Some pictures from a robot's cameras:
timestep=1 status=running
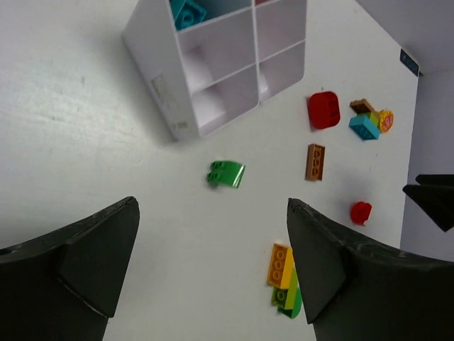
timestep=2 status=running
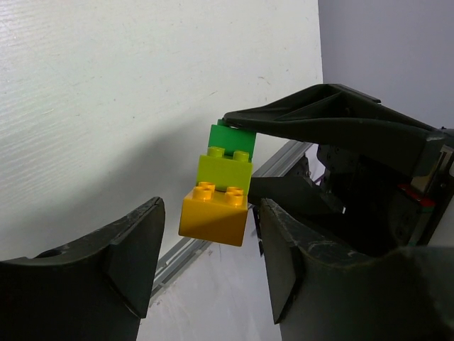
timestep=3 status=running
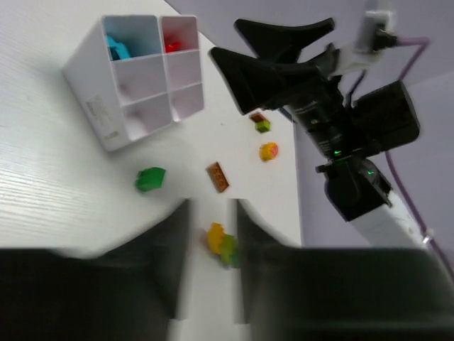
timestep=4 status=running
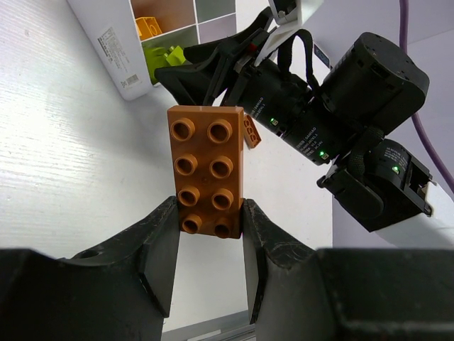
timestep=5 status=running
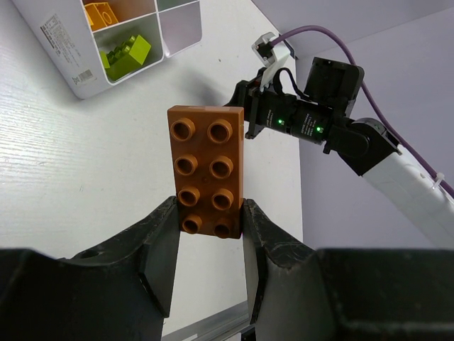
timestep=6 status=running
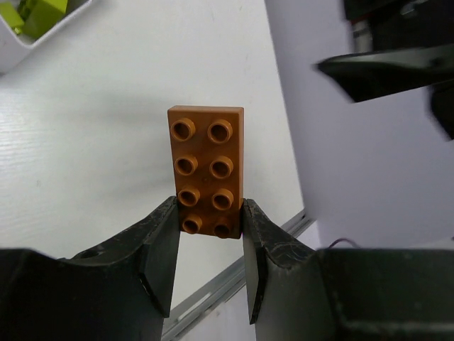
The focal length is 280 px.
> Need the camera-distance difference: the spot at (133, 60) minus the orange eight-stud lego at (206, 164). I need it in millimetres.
About 257mm.
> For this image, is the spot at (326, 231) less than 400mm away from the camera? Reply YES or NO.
NO.
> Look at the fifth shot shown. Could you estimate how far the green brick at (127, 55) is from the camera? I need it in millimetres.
That's 313mm.
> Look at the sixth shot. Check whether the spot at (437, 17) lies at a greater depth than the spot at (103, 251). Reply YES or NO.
YES.
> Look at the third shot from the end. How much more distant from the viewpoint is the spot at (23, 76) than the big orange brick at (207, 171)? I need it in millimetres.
By about 165mm.
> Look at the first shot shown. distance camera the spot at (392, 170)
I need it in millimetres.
That's 674mm.
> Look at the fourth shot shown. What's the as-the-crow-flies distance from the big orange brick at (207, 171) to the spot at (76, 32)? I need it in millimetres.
Somewhere around 317mm.
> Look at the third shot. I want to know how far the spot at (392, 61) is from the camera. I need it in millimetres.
Around 768mm.
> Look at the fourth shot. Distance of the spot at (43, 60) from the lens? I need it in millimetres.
Depth: 307mm.
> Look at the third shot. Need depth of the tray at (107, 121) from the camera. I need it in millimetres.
It's about 396mm away.
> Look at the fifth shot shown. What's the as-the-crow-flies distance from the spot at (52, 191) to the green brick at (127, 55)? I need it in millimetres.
Somewhere around 172mm.
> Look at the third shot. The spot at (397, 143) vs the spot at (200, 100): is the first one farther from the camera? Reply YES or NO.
NO.
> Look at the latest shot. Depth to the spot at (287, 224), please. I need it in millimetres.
Estimated at 711mm.
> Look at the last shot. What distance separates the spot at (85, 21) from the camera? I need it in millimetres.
Estimated at 333mm.
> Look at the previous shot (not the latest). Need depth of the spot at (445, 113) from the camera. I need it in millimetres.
The camera is 686mm from the spot at (445, 113).
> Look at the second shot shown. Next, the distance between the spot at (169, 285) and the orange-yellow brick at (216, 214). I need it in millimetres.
About 276mm, straight-line.
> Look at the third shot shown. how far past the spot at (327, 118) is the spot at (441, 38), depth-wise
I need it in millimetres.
The gap is 356mm.
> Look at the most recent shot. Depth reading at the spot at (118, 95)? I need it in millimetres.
That's 357mm.
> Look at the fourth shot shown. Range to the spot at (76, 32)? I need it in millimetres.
Approximately 334mm.
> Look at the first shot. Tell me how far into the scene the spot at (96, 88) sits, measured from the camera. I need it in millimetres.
The spot at (96, 88) sits about 304mm away.
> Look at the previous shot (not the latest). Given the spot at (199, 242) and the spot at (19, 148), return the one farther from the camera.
The spot at (199, 242) is the farther one.
